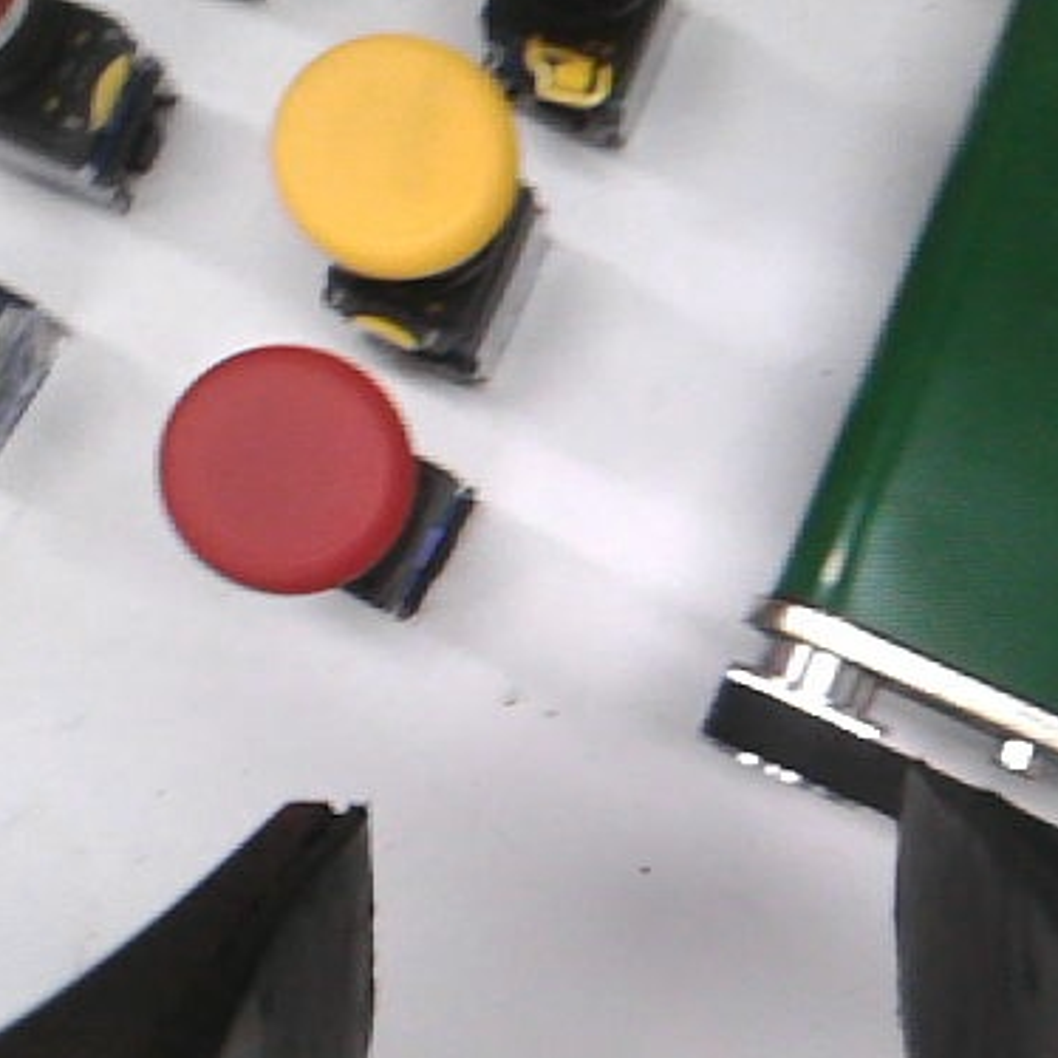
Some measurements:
The red button at (289, 471) width? No need to be exact.
=> About 4 cm.
distance from the red button at (289, 471) to the yellow button at (394, 157)? No need to be exact.
=> About 5 cm.
